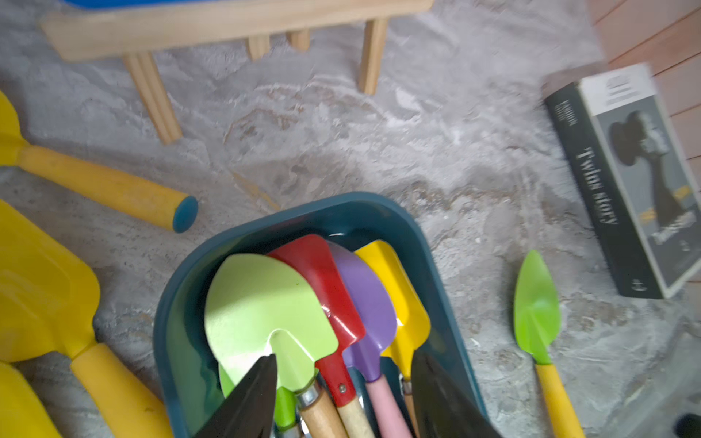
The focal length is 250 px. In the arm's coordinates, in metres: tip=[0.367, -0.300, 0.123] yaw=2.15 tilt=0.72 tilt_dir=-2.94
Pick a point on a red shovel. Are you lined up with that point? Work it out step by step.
Red shovel: at (319, 272)
Where the gripper would land if it went straight down: (307, 323)
Error right in the image ~ 0.007 m
Error up in the image ~ 0.033 m
Image right, in the arm's axes = (cos(yaw), sin(yaw)) = (cos(2.15), sin(2.15)) = (-0.547, 0.837)
Image up, in the arm's axes = (-sin(yaw), cos(yaw)) = (-0.837, -0.547)
Move = error right * image right + error up * image up = 0.007 * (-0.547, 0.837) + 0.033 * (-0.837, -0.547) = (-0.031, -0.012) m
Target = tip + move = (0.367, -0.300) + (-0.031, -0.012) = (0.336, -0.312) m
Length of the move = sqrt((-0.031)**2 + (-0.012)**2) = 0.033 m
Lined up (within 0.02 m)? 0.033 >= 0.02, so no
